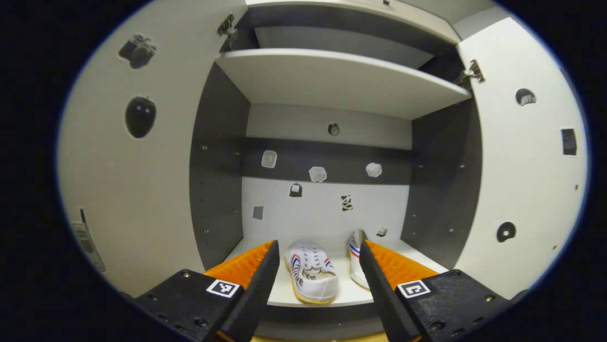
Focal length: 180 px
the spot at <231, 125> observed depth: 36 centimeters.
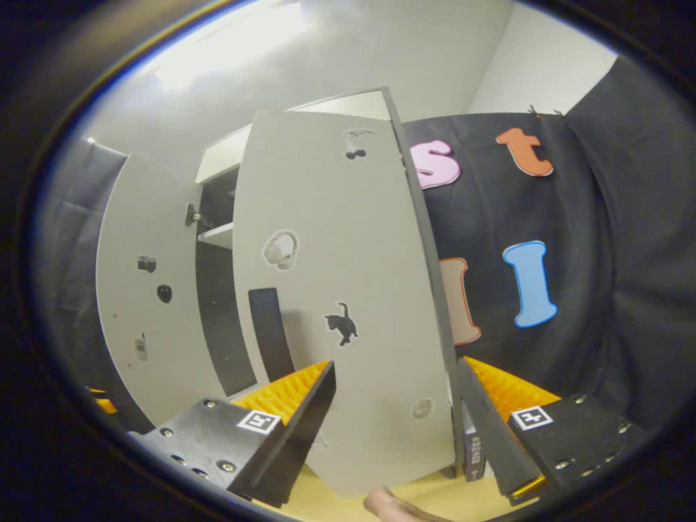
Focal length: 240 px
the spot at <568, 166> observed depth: 50 centimeters.
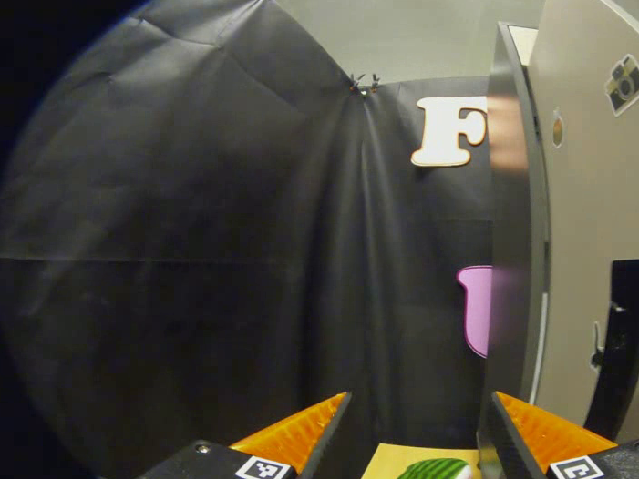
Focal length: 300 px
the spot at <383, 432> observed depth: 75 centimeters.
